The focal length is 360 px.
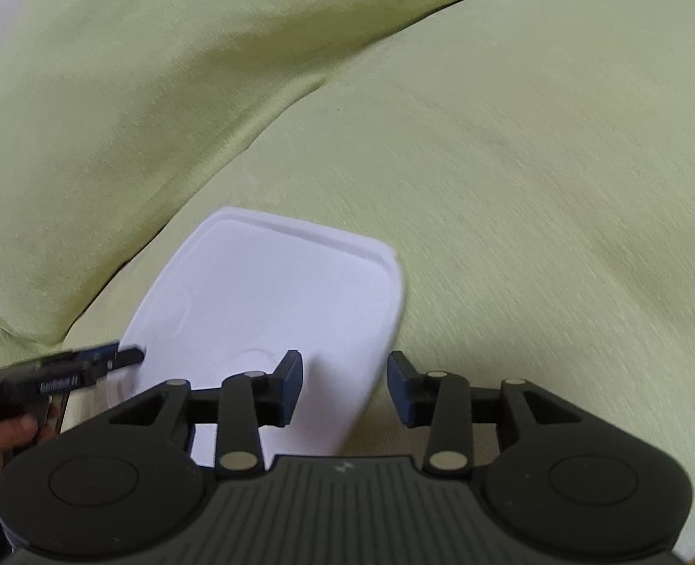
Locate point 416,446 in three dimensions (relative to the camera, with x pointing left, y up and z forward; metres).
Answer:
(-0.027, -0.064, 0.128)

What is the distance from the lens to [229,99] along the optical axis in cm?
40.6

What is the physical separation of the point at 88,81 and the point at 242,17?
8.64 inches

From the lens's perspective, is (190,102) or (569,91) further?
(190,102)

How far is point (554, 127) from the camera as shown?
18.8 cm

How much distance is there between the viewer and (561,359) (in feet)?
0.416

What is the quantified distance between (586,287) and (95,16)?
578 mm

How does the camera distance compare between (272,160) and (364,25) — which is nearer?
(272,160)

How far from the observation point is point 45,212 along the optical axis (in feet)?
1.237

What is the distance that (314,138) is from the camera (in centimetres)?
34.1

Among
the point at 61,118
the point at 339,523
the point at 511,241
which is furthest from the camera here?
the point at 61,118

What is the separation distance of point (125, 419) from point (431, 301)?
143mm

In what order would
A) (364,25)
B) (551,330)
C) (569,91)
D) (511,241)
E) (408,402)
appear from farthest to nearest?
(364,25), (569,91), (511,241), (551,330), (408,402)

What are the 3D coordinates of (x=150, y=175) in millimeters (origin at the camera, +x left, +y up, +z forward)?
(261, 140, 409)

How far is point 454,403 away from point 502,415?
0.047 ft

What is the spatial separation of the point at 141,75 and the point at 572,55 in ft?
1.548

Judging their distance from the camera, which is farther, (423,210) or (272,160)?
(272,160)

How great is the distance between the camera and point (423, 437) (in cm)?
12.7

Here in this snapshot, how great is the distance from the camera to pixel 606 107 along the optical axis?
170 mm

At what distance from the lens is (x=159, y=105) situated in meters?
0.369

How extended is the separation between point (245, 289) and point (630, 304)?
0.712ft

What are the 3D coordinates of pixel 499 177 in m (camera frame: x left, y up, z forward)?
(-0.090, 0.062, 0.192)

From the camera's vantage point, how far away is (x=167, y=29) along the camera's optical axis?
0.320 m
